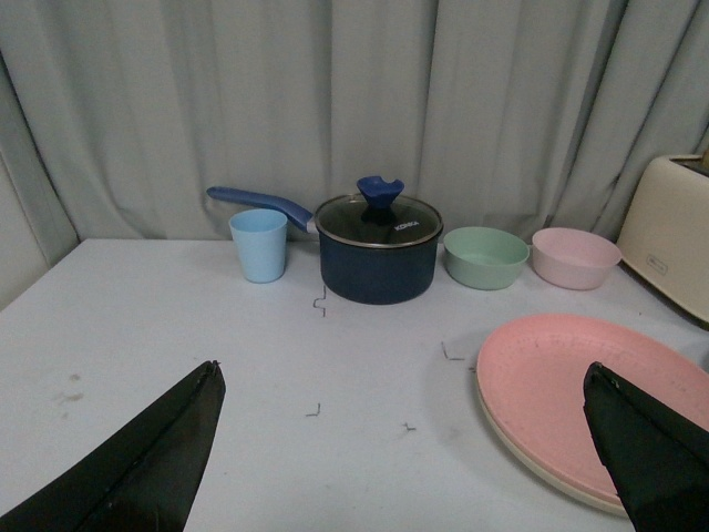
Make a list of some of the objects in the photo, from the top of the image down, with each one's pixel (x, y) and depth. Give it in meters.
- gray curtain: [521, 118]; 0.604 m
- light blue cup: [258, 235]; 0.564 m
- beige toaster: [664, 236]; 0.590 m
- dark blue saucepan: [379, 245]; 0.519 m
- green bowl: [475, 257]; 0.680 m
- pink bowl: [569, 258]; 0.678 m
- pink plate: [531, 370]; 0.457 m

